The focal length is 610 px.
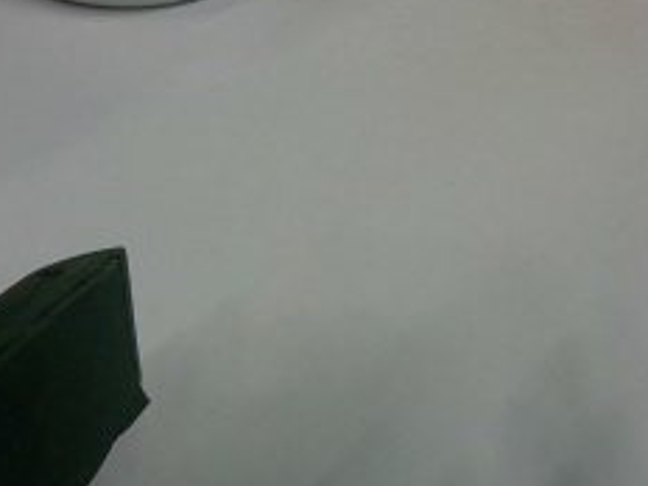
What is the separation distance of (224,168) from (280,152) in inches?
0.77

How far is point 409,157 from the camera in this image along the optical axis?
20.6 cm

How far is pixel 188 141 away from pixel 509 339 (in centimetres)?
12.3

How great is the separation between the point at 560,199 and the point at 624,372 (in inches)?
2.53

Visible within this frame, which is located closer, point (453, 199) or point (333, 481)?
point (333, 481)

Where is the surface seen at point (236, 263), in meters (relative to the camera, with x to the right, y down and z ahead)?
(-0.025, 0.006, 0.175)

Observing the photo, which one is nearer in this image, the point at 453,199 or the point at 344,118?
the point at 453,199

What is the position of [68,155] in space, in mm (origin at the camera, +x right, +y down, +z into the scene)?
(-81, -28, 202)

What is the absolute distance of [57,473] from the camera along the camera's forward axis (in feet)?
0.241

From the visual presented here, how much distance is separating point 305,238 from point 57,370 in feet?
0.369

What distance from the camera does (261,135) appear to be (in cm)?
21.2

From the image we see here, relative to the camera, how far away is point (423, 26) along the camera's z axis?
262mm

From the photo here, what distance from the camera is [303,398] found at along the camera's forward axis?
14.9 centimetres

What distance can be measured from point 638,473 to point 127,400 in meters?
0.118

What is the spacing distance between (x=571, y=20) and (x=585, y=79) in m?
0.046

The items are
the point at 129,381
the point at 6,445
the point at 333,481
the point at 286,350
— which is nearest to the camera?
the point at 6,445

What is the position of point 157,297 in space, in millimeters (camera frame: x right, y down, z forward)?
(-44, 15, 167)

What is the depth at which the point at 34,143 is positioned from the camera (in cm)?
20.5

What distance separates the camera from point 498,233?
185 millimetres

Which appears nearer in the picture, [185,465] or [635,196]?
[185,465]

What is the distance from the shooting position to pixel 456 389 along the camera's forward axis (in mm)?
150

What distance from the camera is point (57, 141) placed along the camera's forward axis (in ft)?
0.679

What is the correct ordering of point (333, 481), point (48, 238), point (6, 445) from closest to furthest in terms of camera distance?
point (6, 445), point (333, 481), point (48, 238)
